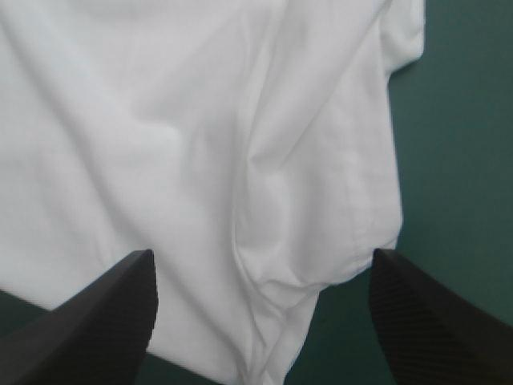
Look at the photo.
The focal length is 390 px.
Please report the left/right offset of the teal-green cover seen at (465, 161) from the gripper. Answer: Right 10.3 centimetres
The T-shirt seen at (160, 120), left of the hand or right of it? Answer: Left
How far ahead of the fingertips is the T-shirt seen at (160, 120), measured along the gripper's pointing direction? Answer: 12.0 centimetres
Where along the depth axis is the teal-green cover seen at (465, 161), counting from the camera? Answer: 19.9 centimetres
Tell me whether the hand should shift up or down, as the wrist camera sees it, to point at the T-shirt seen at (160, 120). Answer: Up
